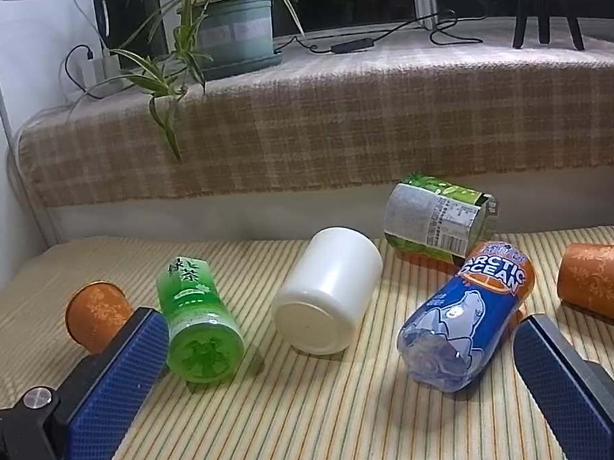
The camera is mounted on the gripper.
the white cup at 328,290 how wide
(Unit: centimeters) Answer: ~7.1 cm
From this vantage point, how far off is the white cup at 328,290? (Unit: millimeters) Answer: ~312 mm
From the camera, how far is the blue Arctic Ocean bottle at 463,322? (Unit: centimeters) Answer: ~26.1 cm
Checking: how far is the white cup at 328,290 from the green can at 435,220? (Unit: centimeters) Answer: ~13.5 cm
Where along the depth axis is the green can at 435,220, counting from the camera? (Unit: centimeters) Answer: ~39.0 cm
